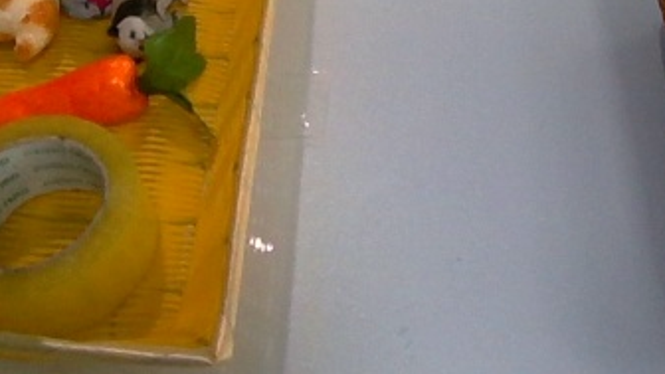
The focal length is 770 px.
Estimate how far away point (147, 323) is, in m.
0.409
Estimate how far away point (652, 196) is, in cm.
48.8
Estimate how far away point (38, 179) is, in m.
0.457
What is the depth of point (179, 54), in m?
0.516
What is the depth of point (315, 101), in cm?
53.0
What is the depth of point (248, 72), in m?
0.460
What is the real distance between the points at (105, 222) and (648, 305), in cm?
30.7
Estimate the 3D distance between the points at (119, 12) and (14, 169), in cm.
13.9
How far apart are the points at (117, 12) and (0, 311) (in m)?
0.221
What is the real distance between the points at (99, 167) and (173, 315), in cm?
9.4
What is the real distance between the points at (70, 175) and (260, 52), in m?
0.133
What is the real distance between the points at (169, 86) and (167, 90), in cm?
0.4
